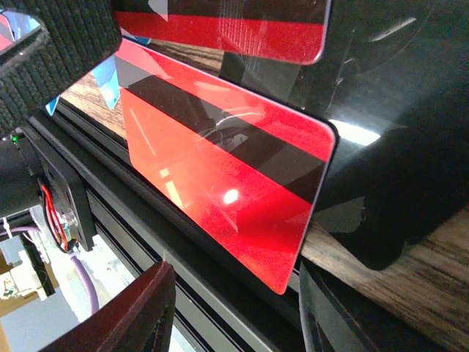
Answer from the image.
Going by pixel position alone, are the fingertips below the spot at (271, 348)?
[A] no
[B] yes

A

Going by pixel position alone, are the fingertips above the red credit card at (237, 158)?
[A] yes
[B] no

B

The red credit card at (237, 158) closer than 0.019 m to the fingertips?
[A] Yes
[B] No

B

